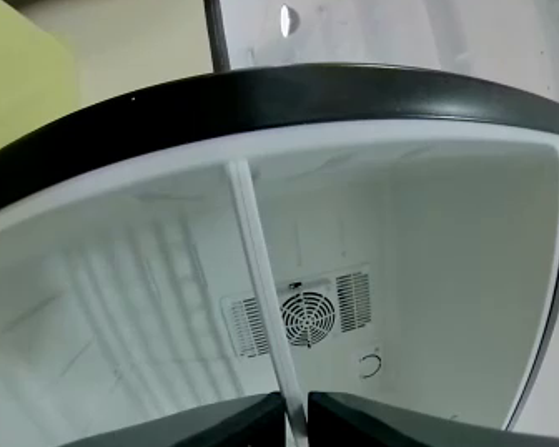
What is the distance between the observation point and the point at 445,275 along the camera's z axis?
0.219m

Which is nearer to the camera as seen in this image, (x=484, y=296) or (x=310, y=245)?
(x=484, y=296)

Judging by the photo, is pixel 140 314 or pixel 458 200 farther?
pixel 140 314

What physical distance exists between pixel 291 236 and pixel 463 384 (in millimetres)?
252

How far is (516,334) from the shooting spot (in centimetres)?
13.8

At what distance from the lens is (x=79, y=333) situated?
217 millimetres

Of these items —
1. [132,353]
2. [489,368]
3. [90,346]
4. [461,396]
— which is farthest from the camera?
[132,353]

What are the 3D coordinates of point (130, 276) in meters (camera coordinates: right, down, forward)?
(-0.172, 0.056, 0.262)

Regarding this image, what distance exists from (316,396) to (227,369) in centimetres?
26.4

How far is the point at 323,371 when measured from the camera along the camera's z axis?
1.034 feet

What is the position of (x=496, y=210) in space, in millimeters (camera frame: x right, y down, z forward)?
(169, -17, 159)

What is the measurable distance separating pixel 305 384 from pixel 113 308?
10.91 inches

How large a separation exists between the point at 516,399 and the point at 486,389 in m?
0.031

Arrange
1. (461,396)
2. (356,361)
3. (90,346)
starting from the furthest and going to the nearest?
(356,361) > (90,346) > (461,396)

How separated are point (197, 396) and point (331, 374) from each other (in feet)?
0.660

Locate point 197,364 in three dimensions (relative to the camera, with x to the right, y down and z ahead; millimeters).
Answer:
(-112, 182, 289)

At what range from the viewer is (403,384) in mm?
308

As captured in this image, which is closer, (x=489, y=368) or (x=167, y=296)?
(x=489, y=368)

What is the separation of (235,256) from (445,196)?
223 millimetres

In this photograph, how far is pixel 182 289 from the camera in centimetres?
27.6

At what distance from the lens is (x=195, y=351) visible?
11.28 inches

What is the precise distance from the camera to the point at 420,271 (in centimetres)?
26.6

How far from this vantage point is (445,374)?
0.214m
